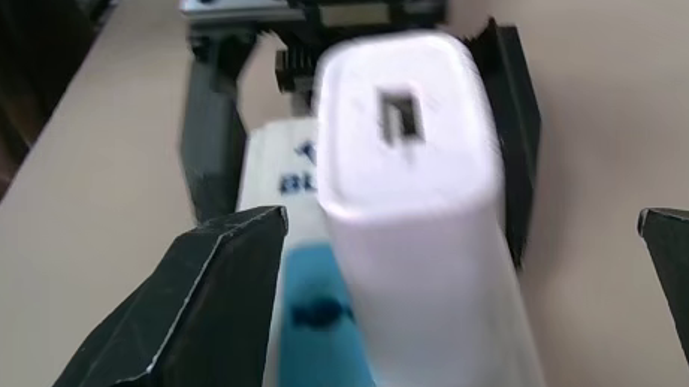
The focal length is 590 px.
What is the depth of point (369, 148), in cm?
8.3
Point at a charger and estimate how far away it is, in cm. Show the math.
Pixel: (410, 175)
Endpoints: (325, 218), (503, 211)
Size in pixels = √((503 − 325)² + (218 − 211)²) = 178 px
Physical size ≈ 2.4 cm
Depth = focal length × physical size ÷ size in pixels = 590 × 2.4 ÷ 178 = 8.0 cm
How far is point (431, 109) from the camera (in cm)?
9.0
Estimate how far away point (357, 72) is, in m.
0.10
